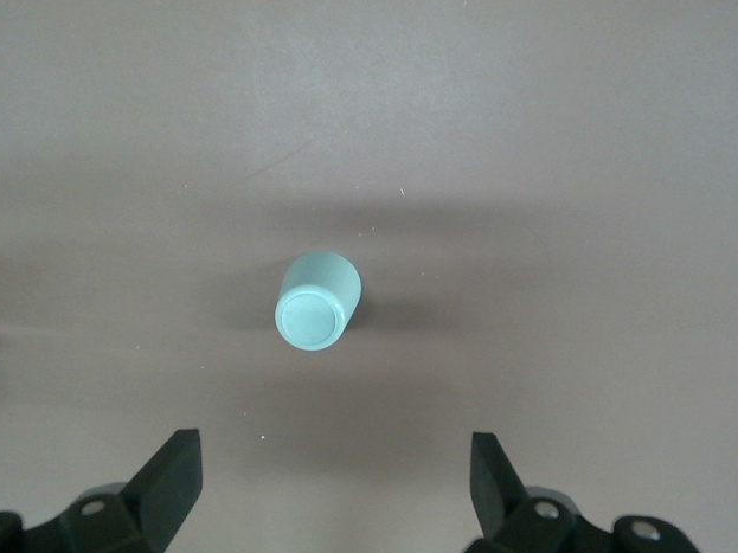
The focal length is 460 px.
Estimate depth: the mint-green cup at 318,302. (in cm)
The depth is 35.9 centimeters.
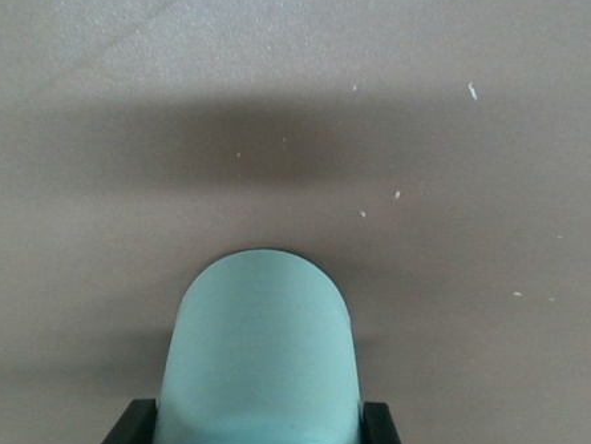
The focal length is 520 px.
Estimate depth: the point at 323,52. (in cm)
The depth is 16.9 centimeters.
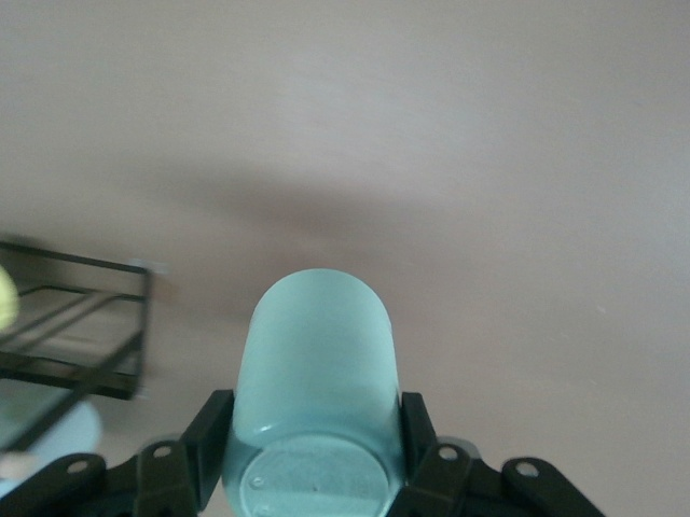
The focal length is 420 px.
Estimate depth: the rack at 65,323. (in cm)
The depth is 38.6 centimeters.
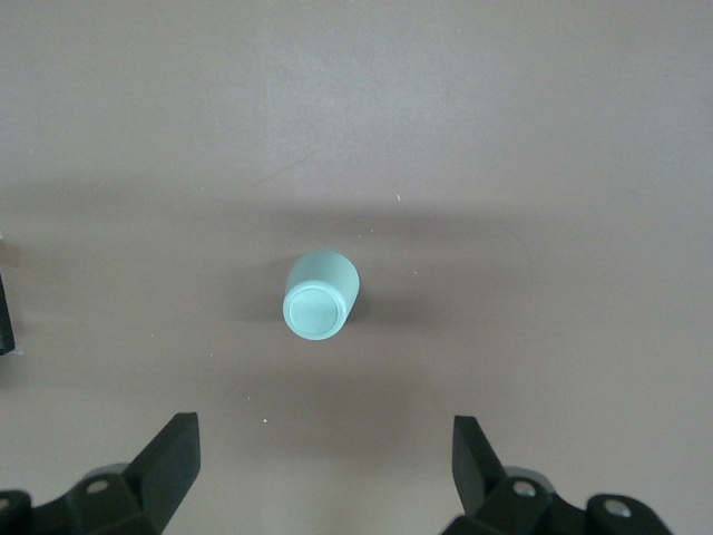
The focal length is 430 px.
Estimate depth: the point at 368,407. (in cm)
The depth is 49.9 centimeters.
